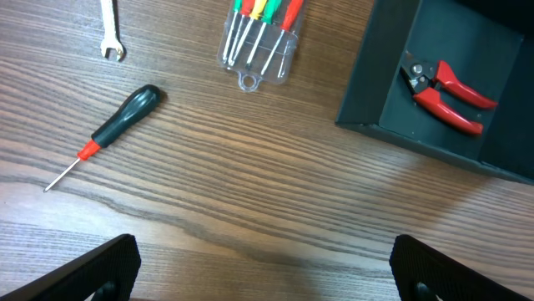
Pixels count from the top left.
how much to nudge the hand left or right for the small silver wrench located at (110, 43)
Report lengths in centimetres.
Answer: Left: 14.7 cm
Using the camera on my hand, how far up or down is the small silver wrench located at (110, 43) from where I point, in centimetres?
Answer: Up: 5.2 cm
How far in front of the tool tip does the screwdriver located at (142, 101) sit along the approach axis, ignoring sideways offset, in centimetres?
Answer: 17.3 cm
What two moves in the plane normal to the approach direction would put the TCP in line with the screwdriver located at (142, 101), in centimetres?
Answer: Left: 11.6 cm, up: 0.4 cm
find the forward offset of the small silver wrench located at (110, 43) from the fingertips along the tool axis
Report lengths in centimetres.
Answer: 20.0 cm
